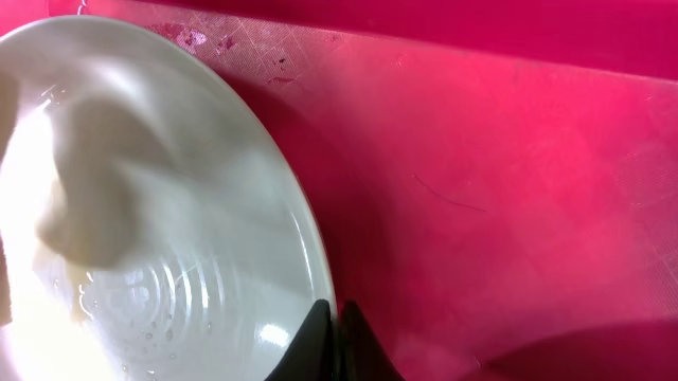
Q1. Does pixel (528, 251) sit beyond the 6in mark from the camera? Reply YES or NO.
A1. NO

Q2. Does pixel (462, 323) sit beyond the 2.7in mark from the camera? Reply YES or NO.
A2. YES

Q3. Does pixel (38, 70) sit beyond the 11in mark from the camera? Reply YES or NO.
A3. NO

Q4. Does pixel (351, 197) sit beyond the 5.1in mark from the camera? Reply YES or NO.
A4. NO

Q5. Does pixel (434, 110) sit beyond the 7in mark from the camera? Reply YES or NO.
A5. NO

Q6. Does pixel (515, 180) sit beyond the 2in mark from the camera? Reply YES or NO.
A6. YES

